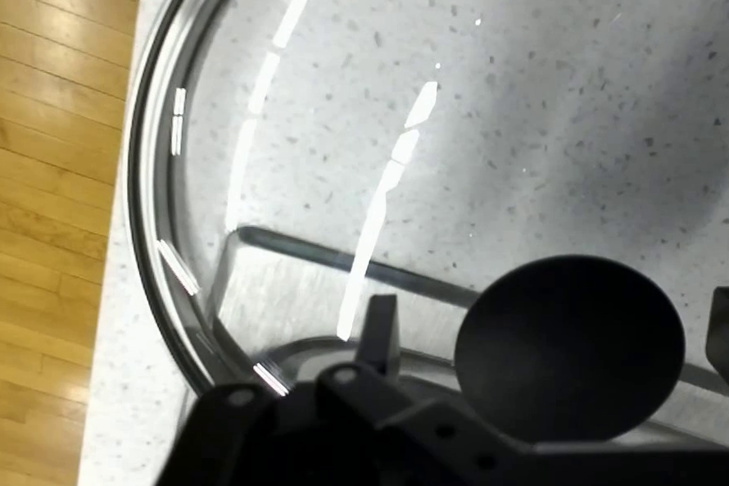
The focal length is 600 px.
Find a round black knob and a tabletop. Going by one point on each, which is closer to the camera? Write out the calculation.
Round black knob: pixel (568, 353), depth: about 15.0 cm
Tabletop: pixel (128, 435), depth: about 26.6 cm
Compare the depths: 15.0 < 26.6
Answer: round black knob
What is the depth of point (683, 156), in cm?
19.9
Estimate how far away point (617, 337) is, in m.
0.147
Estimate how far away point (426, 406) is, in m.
0.096
